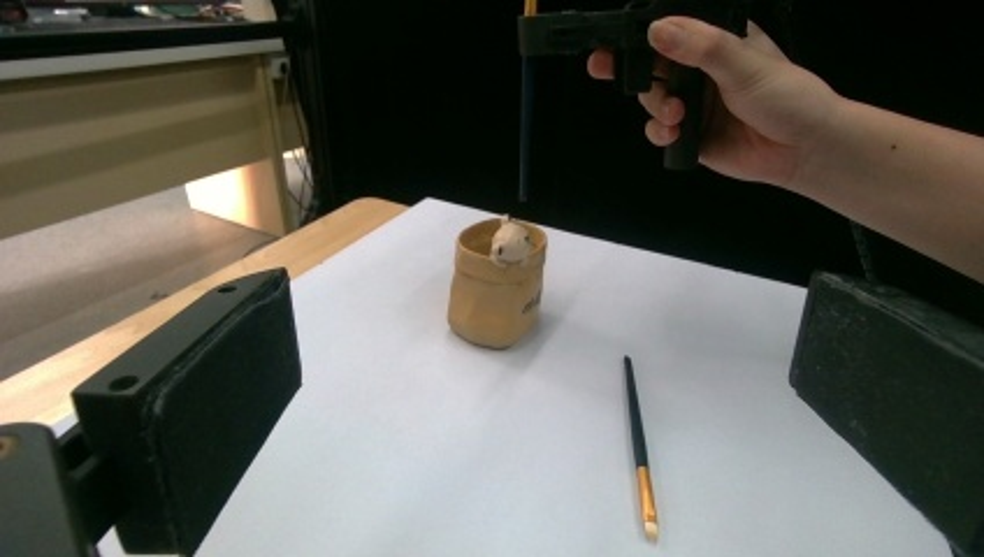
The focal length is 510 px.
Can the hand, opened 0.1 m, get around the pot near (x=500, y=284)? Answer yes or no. yes
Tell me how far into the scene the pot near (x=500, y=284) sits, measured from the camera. about 0.371 m
